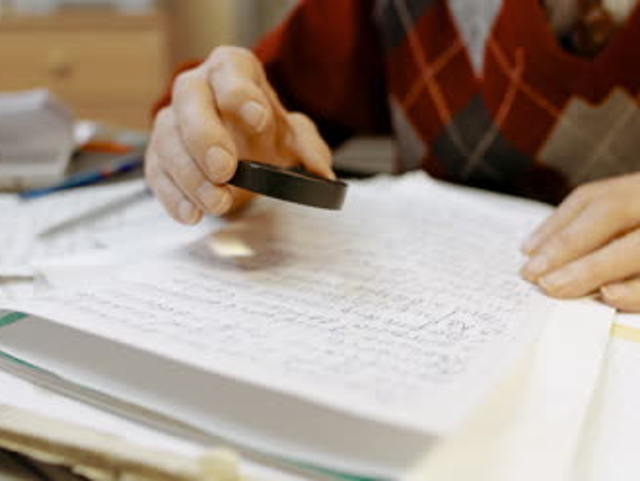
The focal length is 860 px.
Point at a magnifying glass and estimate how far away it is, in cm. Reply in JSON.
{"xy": [288, 185], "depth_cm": 41.8}
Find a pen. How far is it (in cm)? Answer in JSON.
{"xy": [88, 176], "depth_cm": 70.5}
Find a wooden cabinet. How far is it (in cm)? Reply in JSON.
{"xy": [71, 61], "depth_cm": 185.0}
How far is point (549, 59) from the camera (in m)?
0.603
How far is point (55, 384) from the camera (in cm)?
35.8
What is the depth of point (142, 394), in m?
0.348
